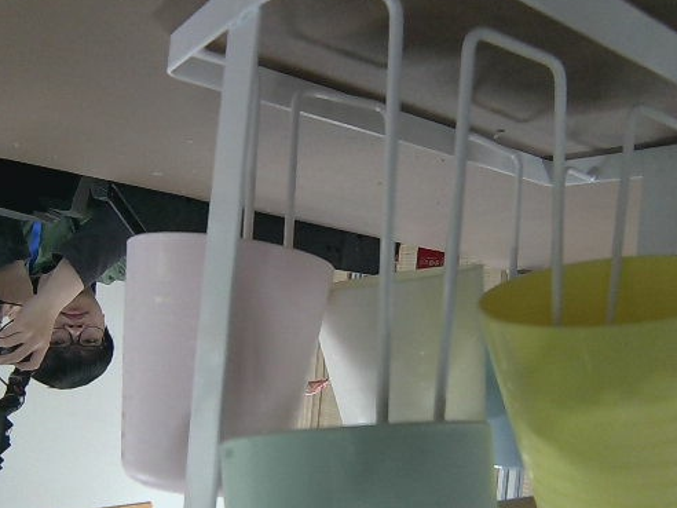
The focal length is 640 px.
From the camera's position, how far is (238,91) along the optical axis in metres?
0.18

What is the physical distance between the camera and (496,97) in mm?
271

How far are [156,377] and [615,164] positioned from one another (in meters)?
0.25

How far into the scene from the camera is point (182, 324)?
0.20 meters

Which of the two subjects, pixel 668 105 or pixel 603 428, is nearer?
pixel 603 428

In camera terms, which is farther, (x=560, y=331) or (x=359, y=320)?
(x=359, y=320)

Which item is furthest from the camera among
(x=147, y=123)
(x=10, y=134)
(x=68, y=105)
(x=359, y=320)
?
(x=10, y=134)

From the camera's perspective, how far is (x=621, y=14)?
0.18m

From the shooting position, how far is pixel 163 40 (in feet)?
0.79

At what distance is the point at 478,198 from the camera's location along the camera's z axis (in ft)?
1.60

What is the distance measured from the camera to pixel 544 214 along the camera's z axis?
522mm

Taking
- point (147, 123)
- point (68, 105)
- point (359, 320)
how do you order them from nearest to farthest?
point (359, 320) → point (68, 105) → point (147, 123)

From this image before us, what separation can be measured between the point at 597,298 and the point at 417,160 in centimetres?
19.2

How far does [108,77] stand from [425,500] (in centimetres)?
24.2

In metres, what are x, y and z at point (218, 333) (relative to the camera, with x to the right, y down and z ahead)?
(-0.033, 0.022, 0.175)

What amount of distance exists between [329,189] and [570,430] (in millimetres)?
357

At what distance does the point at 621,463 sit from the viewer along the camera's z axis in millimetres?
171

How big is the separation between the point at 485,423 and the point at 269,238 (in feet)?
1.89

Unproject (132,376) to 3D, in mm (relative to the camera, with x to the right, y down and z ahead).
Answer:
(-68, 41, 210)

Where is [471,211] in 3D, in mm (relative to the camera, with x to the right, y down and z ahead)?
(112, -36, 547)

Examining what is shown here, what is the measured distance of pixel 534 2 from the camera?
0.523 feet

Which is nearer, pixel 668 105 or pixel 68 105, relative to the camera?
pixel 668 105

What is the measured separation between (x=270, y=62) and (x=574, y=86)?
0.12 meters
